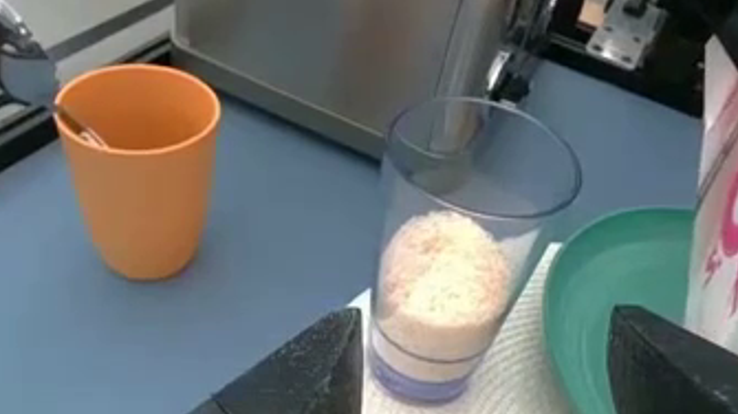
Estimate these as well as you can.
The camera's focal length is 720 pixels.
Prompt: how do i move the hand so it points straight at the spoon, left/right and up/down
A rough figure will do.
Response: left 19 centimetres; up 3 centimetres

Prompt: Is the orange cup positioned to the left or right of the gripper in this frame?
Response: left

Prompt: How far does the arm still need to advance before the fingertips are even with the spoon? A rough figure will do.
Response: roughly 22 centimetres

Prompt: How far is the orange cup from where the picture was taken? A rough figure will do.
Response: roughly 34 centimetres

